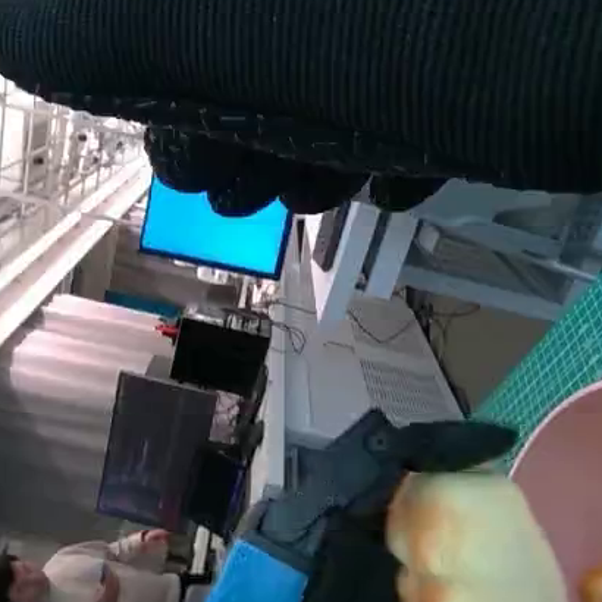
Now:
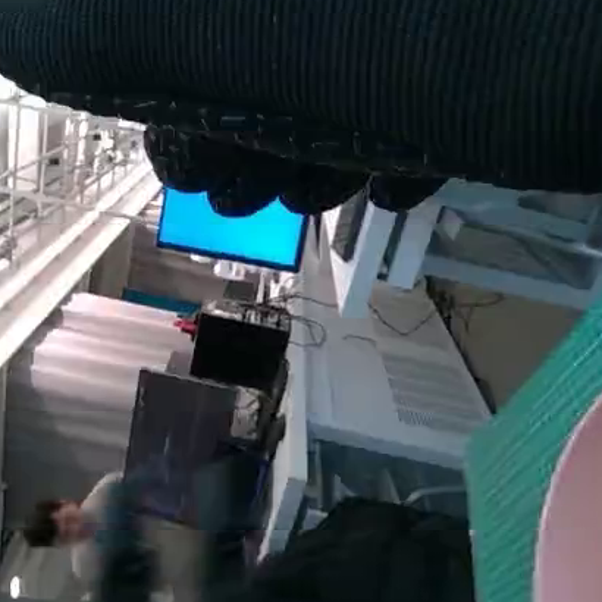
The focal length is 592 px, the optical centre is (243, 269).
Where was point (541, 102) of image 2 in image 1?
on the gripper
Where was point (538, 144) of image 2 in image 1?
on the gripper
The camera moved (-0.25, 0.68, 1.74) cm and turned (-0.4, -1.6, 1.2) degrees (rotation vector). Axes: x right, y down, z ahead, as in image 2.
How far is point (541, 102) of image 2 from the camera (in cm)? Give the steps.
In image 1: it moves with the camera, so can't triangulate
Depth by eye ≈ 6.1 cm
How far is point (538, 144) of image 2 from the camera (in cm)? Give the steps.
In image 1: it moves with the camera, so can't triangulate
Depth by eye ≈ 6.3 cm
